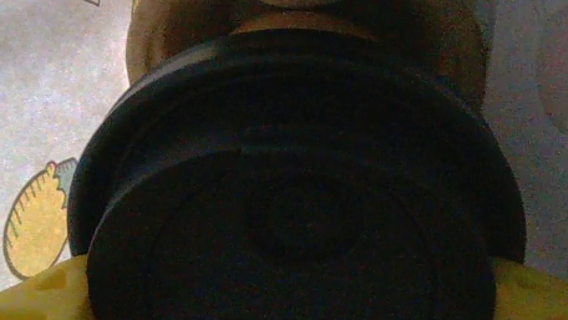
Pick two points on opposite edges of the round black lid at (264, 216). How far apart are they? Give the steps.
True size ~ 8.2 cm
Endpoints: (69, 216), (522, 216)
Size in the image = 522 - 69 = 453 px
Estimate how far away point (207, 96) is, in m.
0.078
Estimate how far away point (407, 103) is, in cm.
7.8
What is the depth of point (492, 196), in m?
0.084
